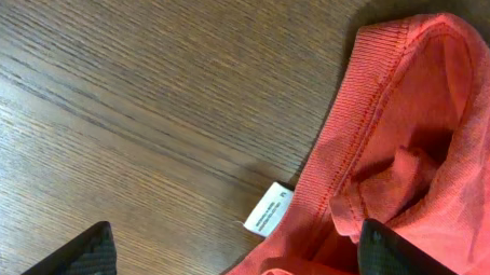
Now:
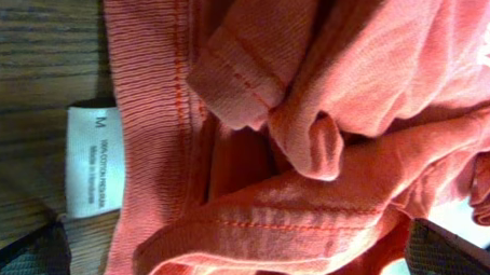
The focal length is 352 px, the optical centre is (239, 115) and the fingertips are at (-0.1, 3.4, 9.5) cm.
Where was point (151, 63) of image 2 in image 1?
[318, 182]
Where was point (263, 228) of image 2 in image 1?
out of view
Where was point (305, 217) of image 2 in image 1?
out of view
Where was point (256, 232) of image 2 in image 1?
out of view
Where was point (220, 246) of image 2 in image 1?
out of view
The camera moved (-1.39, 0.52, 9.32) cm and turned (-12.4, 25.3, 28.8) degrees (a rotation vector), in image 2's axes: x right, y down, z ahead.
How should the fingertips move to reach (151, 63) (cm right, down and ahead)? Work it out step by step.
In image 1: (318, 182)
Lens distortion: small
Corrected for the turn = (318, 182) rotated by (12.4, -25.3, -28.8) degrees = (169, 100)
Disparity in y = 100 - 63 = 37 px
Pixels from centre = 100 - 115 = -15 px
Depth = (focal length * move down - pixels from centre * move ahead) / disparity = (352 * 0.52 - (-15) * 9.32) / 37 = (183.04 - (-139.8)) / 37 = 322.84 / 37 = 8.7 cm
Right of the camera = (x - centre x) * depth / focal length = (151 - 239) * 8.7 / 352 = -2.2 cm
Down from the camera = (y - centre y) * depth / focal length = (63 - 115) * 8.7 / 352 = -1.3 cm
Offset = (right, down, depth) - fingertips = (-2.2, -1.3, 8.7) - (-0.1, 3.4, 9.5) = (-2.1, -4.7, -0.8) cm
Between the fingers? no
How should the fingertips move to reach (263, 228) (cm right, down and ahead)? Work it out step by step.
In image 1: out of view, so can't triangulate
Depth ~ 9.6 cm
Right of the camera = (x - centre x) * depth / focal length = (263 - 239) * 9.6 / 352 = 0.7 cm
Down from the camera = (y - centre y) * depth / focal length = (228 - 115) * 9.6 / 352 = 3.1 cm
Offset = (right, down, depth) - fingertips = (0.7, 3.1, 9.6) - (-0.1, 3.4, 9.5) = (0.8, -0.3, 0.1) cm
Between the fingers? yes
